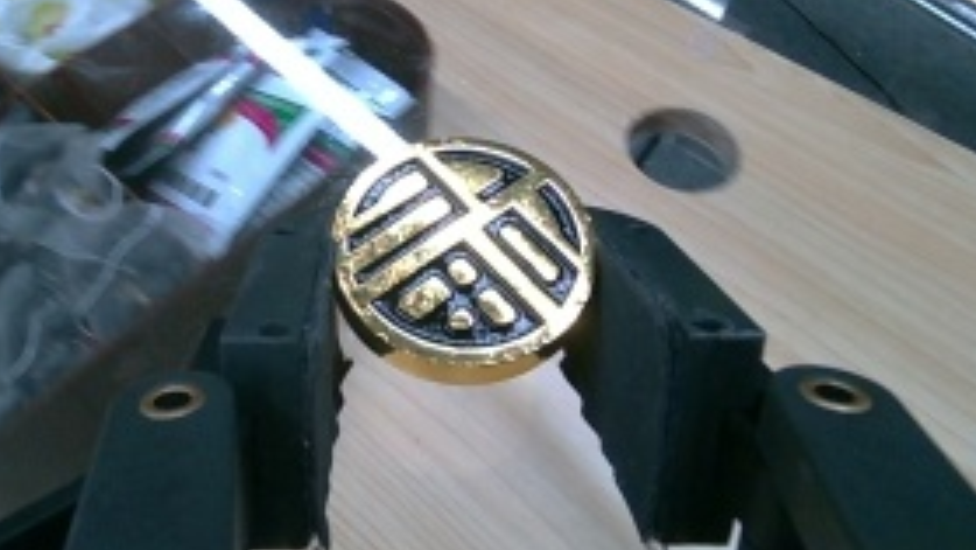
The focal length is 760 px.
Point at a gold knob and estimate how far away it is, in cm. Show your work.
Pixel: (460, 229)
Endpoints: (337, 262), (592, 262)
Size in pixels = 592 - 337 = 255 px
Actual size ≈ 2.9 cm
Depth = focal length · actual size / size in pixels = 760 · 2.9 / 255 = 8.6 cm
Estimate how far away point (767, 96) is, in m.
0.360
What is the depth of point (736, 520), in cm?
7.4
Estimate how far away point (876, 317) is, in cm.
29.0
